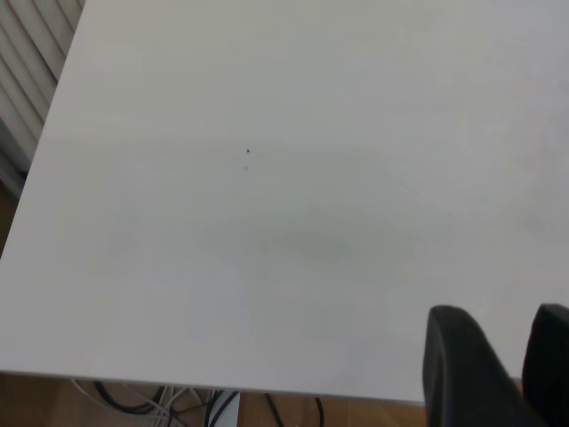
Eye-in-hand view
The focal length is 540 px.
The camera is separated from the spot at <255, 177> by 55.6cm.
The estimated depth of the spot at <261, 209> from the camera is 54.0cm.
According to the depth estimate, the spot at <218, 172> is 56.0cm from the camera.
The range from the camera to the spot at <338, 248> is 51.8cm.
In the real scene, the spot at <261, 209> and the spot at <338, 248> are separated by 8.6cm, point to point.
